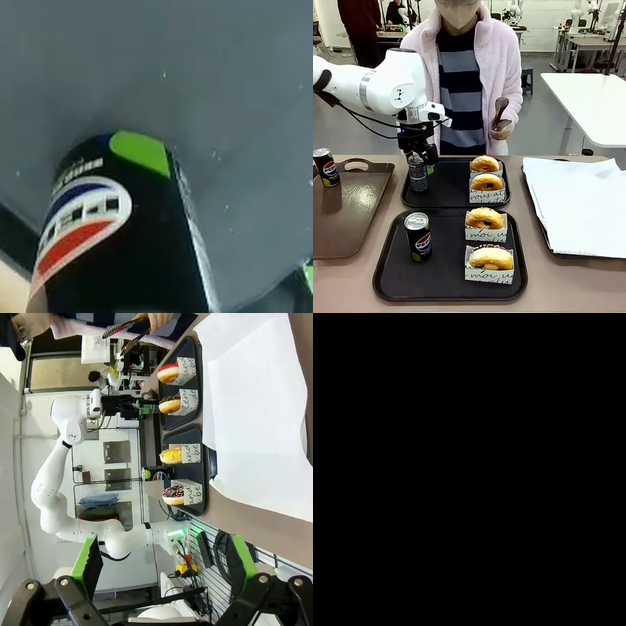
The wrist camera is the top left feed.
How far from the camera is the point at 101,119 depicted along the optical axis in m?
0.21

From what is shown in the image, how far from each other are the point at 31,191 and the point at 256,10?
110 mm

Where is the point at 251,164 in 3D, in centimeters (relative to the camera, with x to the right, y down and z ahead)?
(3.7, 0.3, 22.6)

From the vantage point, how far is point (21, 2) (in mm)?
195

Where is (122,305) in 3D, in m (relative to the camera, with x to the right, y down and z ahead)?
(-0.006, 0.028, 0.108)

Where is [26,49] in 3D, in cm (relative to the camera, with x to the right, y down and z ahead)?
(-4.6, -3.8, 20.2)

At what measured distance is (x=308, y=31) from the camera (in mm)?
206

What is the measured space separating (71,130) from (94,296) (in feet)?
0.37

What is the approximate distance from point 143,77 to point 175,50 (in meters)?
0.01

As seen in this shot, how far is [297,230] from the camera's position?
24.1cm

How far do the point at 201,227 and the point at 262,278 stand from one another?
1.56 inches

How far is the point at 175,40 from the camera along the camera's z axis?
20.4cm

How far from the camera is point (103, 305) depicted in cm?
10.8

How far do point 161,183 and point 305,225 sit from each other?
98 millimetres

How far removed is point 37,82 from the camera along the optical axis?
0.21 metres

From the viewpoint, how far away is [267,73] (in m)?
0.21

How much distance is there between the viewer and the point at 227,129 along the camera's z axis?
8.64 inches

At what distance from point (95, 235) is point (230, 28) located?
10.2cm
